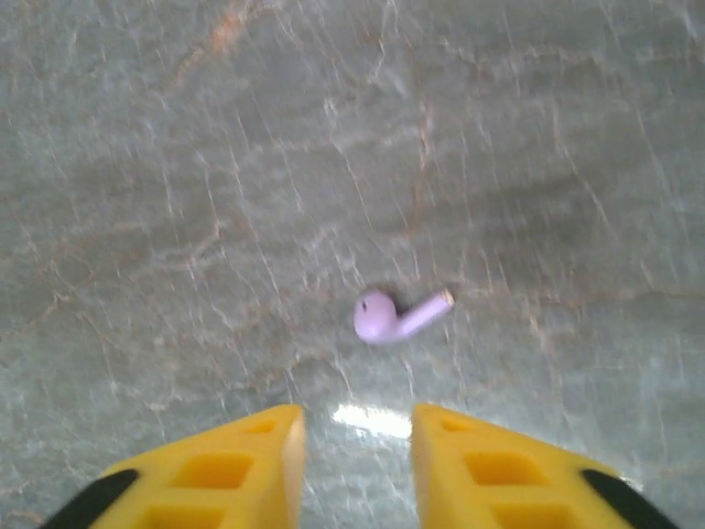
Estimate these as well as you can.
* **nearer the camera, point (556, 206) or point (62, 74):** point (556, 206)
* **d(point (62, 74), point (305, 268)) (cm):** 14.7
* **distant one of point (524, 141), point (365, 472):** point (365, 472)
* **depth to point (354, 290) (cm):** 15.2
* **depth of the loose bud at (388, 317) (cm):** 14.0
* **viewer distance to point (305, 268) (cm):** 15.7
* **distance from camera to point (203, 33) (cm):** 16.2
